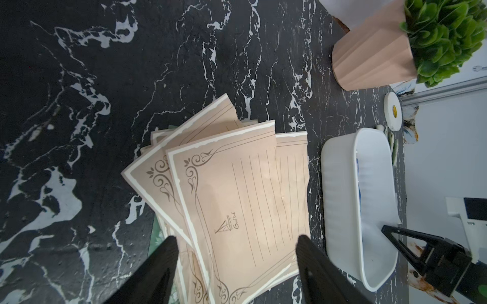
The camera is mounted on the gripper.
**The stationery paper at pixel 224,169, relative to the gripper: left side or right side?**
Left for the stationery paper at pixel 224,169.

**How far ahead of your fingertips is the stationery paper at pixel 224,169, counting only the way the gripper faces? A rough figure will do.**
The stationery paper at pixel 224,169: 9 cm.

